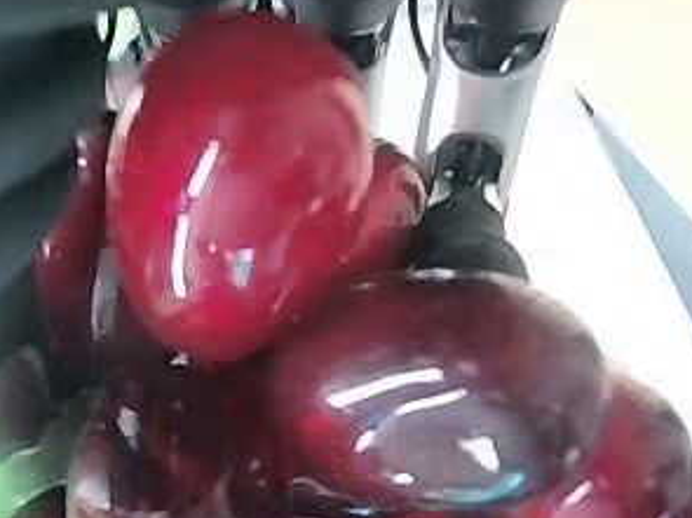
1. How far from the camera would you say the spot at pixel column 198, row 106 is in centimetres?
About 7.0 centimetres.
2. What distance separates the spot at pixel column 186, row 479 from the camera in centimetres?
Its depth is about 6.8 centimetres.
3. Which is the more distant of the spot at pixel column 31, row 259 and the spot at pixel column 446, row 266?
It's the spot at pixel column 446, row 266.
